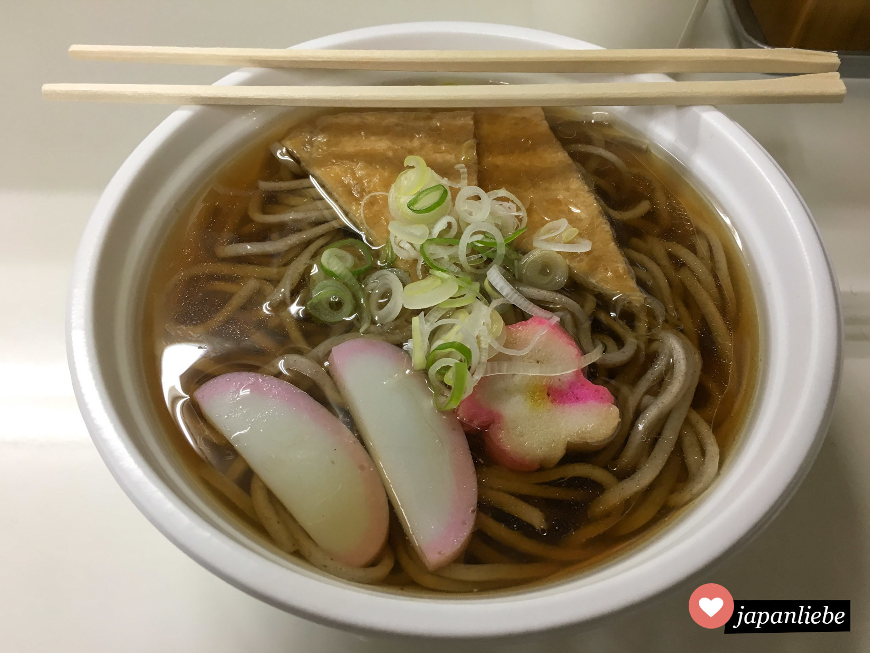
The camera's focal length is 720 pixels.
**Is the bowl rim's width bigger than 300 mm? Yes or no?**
no

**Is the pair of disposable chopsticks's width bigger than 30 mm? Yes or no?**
no

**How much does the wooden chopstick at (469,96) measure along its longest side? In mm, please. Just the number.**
223

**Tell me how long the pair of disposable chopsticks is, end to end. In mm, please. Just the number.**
225

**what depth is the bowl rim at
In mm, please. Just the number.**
139

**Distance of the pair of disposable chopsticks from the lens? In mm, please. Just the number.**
203

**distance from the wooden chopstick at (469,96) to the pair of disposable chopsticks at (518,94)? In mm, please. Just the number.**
14

